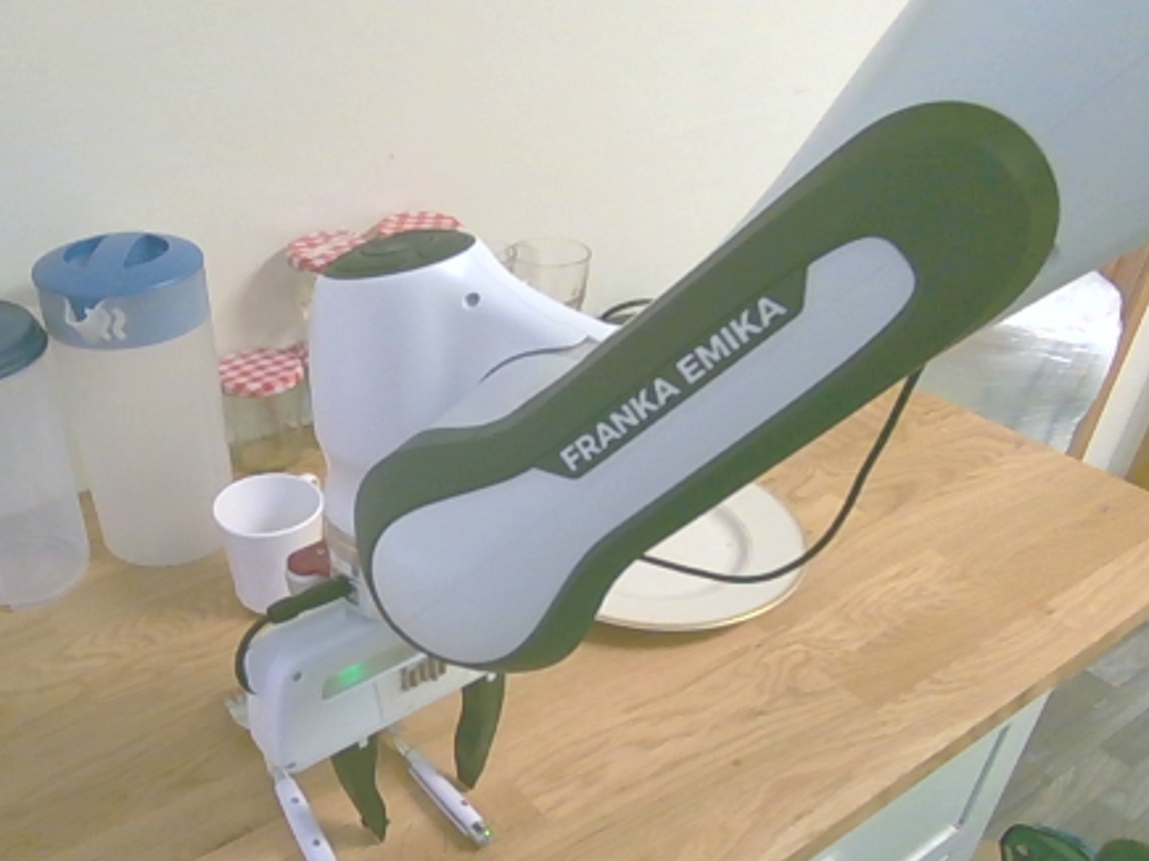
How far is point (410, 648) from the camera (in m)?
0.554
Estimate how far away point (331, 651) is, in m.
0.516
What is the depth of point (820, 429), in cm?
30.3
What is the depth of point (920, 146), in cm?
26.4
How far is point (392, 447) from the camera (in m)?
0.458
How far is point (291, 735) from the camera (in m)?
0.527
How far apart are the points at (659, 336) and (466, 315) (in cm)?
14.1
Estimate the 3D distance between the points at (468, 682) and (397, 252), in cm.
27.6
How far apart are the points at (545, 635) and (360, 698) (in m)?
0.200
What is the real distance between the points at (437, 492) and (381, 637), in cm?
18.9
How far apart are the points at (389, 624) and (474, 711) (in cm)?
12.5
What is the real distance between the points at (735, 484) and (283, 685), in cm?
26.5
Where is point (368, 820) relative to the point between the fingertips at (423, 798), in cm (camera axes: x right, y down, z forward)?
-3.2, 0.3, -4.2
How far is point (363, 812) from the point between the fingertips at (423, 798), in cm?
5.9
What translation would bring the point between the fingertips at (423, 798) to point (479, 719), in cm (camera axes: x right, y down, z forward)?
3.4, -5.3, -2.1
